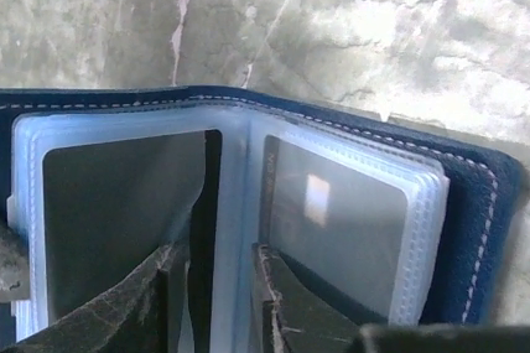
1. is the claw on the right of the card holder seen at (478, 229)? Reply YES or NO.
NO
2. Someone wants to drag the card holder seen at (478, 229) to the inner sleeve seen at (232, 192). Do they drag it right or left in the picture?
left
3. Is it true that advancing the gripper 4 centimetres would make its fingertips overshoot the inner sleeve seen at (232, 192)? Reply YES or NO.
YES
